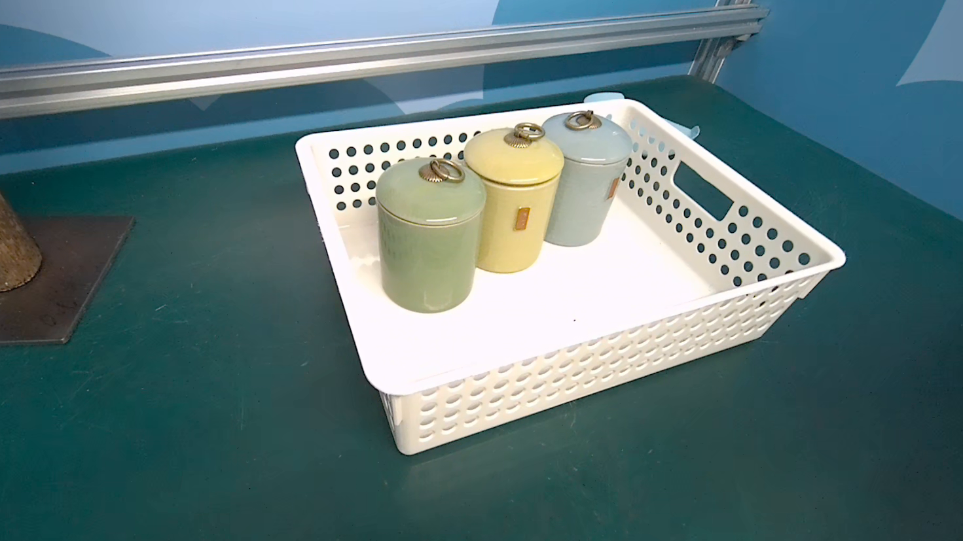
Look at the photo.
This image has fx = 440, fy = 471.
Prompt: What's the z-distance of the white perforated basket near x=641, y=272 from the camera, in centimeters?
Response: approx. 39.4 centimeters

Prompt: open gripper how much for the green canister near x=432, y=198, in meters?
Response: approx. 0.072 meters

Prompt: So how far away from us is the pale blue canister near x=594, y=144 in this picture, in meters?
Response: approx. 0.350 meters

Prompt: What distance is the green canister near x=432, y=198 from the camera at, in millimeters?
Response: approx. 296 millimeters

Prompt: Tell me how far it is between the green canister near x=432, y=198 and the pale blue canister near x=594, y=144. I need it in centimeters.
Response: approx. 14.9 centimeters

